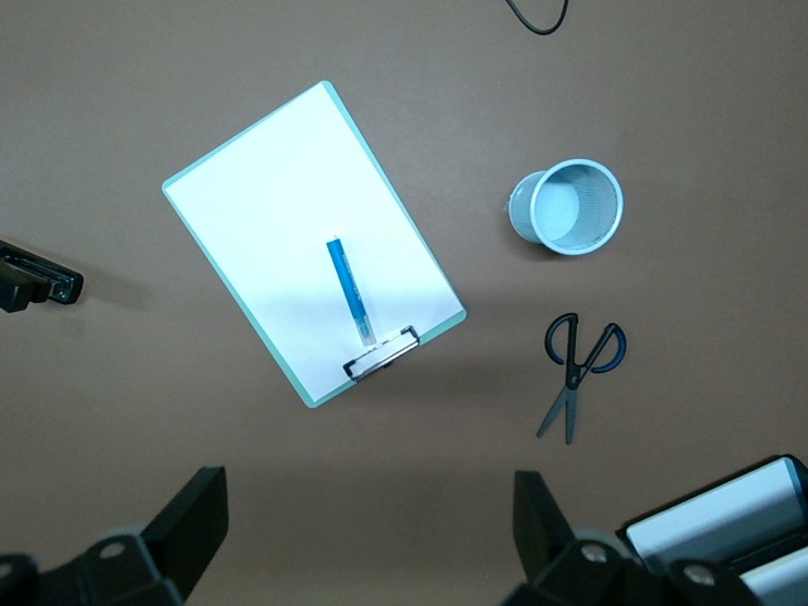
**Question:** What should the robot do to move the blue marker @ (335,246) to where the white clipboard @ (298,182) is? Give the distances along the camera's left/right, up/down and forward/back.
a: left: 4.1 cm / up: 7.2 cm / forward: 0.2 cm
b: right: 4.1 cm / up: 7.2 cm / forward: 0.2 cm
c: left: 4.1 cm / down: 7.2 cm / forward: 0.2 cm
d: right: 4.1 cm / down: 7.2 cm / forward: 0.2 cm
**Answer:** a

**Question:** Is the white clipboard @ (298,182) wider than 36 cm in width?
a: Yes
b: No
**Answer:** b

